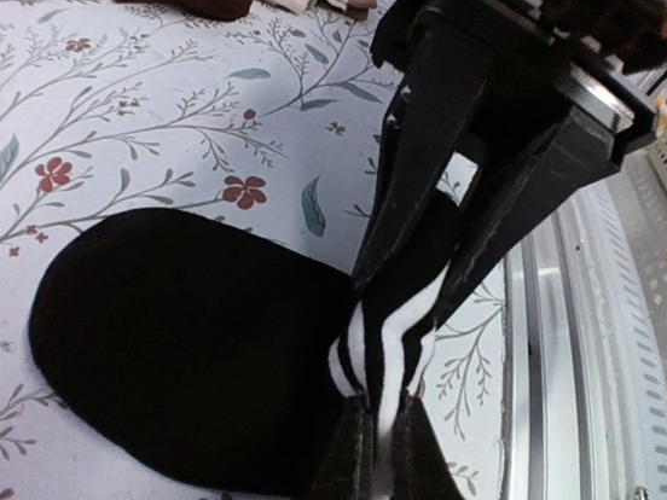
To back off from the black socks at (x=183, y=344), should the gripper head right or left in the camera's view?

right

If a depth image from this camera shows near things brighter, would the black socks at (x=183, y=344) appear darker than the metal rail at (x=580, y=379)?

no

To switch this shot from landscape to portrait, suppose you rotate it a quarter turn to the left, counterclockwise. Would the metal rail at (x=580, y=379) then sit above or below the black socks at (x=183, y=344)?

above

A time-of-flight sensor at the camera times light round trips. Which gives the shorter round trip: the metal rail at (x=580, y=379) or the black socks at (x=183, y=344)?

the black socks

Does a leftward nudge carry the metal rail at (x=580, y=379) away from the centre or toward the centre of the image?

toward the centre

